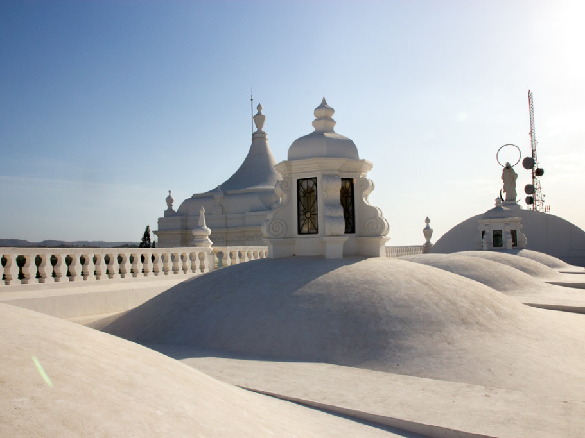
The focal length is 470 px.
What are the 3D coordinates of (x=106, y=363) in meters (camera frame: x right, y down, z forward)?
(-1.07, 0.84, 2.71)

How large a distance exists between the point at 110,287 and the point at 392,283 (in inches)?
218

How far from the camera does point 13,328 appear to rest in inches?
107

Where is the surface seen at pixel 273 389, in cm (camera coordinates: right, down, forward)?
(-17, 155, 424)

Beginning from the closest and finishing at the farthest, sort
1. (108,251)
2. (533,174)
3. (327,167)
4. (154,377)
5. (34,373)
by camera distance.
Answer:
(34,373), (154,377), (327,167), (108,251), (533,174)

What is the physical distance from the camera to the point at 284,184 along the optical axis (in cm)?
804

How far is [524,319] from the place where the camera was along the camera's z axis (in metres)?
6.55

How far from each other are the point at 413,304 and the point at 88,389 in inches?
171

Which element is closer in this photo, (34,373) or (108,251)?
(34,373)

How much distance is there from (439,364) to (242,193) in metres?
22.9

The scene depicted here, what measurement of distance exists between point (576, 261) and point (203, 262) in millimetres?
26879

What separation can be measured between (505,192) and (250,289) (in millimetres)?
28105

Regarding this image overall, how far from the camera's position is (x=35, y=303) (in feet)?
24.2

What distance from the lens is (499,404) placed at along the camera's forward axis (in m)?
3.83

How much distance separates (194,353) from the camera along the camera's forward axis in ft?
18.1

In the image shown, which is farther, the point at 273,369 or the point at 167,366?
the point at 273,369

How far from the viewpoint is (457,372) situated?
187 inches

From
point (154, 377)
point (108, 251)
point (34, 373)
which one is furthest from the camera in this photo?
point (108, 251)

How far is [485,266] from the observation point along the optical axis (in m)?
13.7

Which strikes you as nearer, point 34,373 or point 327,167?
point 34,373

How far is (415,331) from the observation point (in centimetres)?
543

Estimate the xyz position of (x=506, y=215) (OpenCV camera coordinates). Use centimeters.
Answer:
(1087, -19, 2341)

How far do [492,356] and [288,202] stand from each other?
13.8 ft
